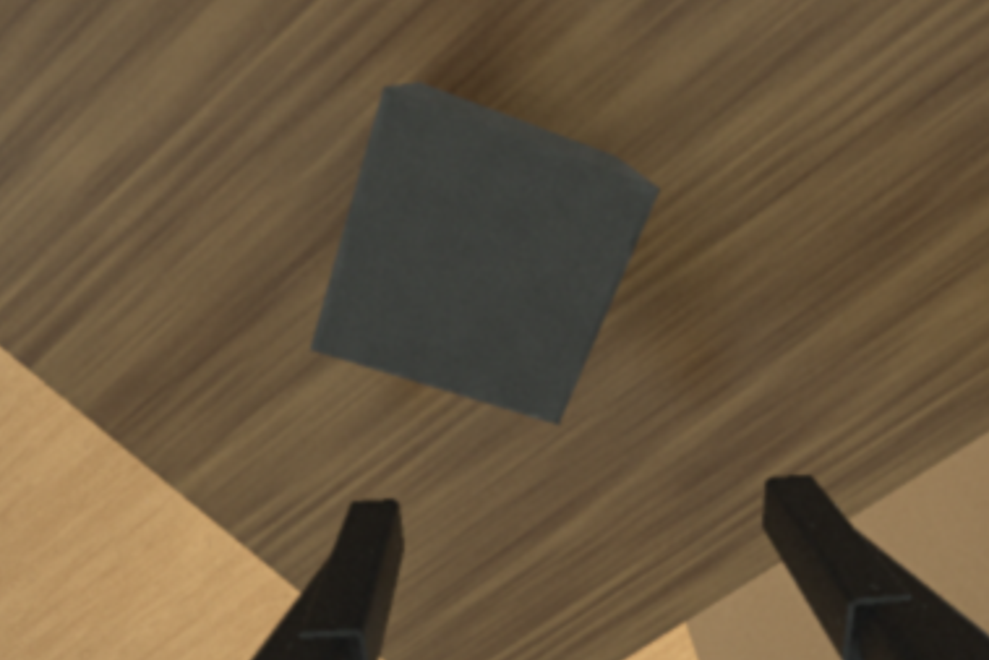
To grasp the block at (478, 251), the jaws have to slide left.
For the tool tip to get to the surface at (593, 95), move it 3 mm right, 73 mm up and 23 mm forward.
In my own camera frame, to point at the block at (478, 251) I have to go up.
